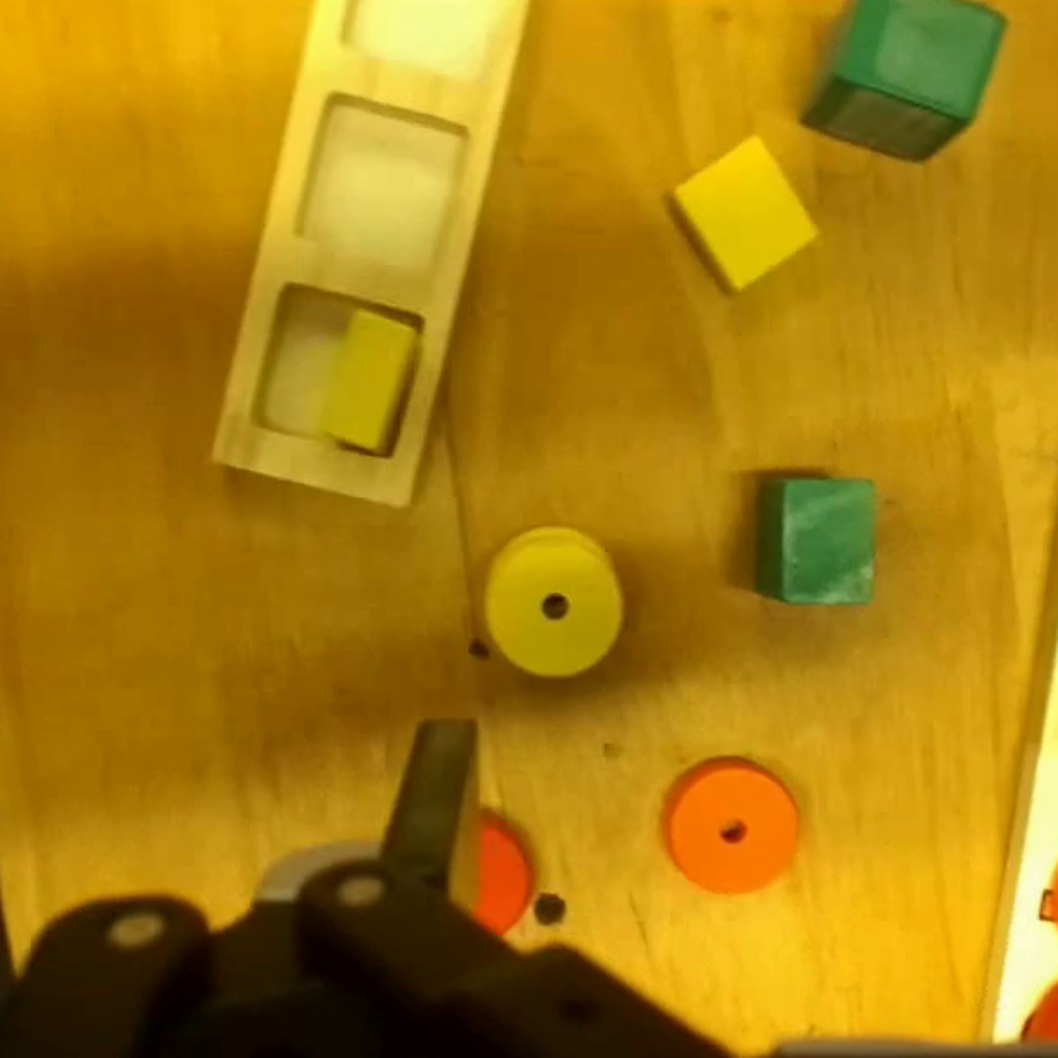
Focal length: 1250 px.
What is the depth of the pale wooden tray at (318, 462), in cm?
32.8
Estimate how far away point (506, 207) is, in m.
0.342
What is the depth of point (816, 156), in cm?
34.5
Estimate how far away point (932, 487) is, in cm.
35.4
